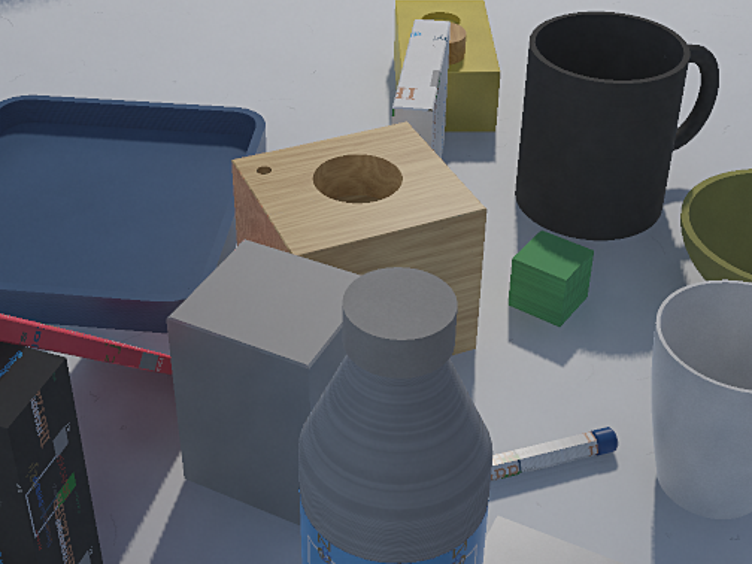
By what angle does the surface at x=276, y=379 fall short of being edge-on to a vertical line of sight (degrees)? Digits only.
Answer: 0
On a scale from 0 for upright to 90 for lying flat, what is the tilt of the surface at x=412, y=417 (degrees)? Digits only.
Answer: 23
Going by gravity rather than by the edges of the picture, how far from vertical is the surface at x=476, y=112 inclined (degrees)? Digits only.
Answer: 0
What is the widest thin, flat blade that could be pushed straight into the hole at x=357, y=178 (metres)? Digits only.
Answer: 0.040
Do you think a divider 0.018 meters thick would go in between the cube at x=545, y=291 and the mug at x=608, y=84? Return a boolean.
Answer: True
